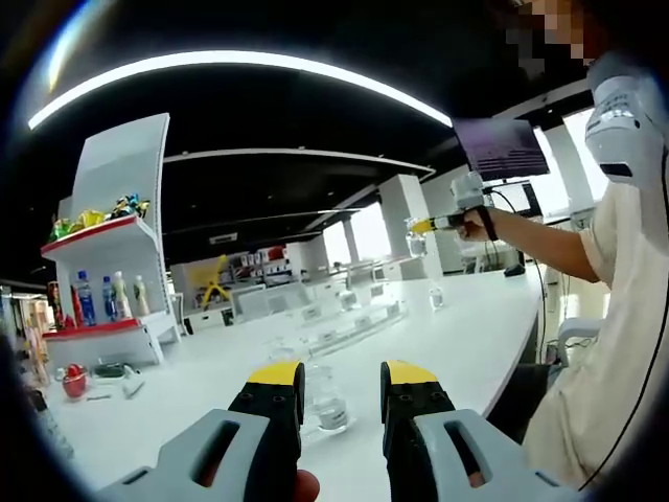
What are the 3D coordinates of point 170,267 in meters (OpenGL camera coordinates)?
(-4.690, -0.315, -4.773)

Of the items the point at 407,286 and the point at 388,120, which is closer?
the point at 407,286

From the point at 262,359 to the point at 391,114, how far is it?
3467mm

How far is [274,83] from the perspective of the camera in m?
1.82

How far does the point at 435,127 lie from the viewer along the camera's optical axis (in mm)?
3239

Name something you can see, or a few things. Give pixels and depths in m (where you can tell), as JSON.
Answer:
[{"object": "bottle", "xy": [416, 245], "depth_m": 0.496}, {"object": "person", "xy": [617, 314]}, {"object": "clear acrylic reagent rack", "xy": [351, 318]}]

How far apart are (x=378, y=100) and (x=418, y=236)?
2.92m

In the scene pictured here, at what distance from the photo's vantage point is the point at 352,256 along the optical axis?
573.5 cm

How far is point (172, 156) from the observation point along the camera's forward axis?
2018 mm

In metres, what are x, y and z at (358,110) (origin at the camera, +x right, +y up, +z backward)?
(0.236, 2.044, -2.628)

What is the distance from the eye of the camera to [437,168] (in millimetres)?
5012

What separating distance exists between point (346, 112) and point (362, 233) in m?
3.52

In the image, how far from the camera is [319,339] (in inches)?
19.91

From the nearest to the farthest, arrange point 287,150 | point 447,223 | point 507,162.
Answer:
point 447,223
point 507,162
point 287,150

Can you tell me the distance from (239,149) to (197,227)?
2.89 m

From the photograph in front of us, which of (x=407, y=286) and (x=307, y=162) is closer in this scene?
(x=407, y=286)

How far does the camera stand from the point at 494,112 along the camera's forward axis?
2.62 m

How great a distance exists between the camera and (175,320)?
838 millimetres
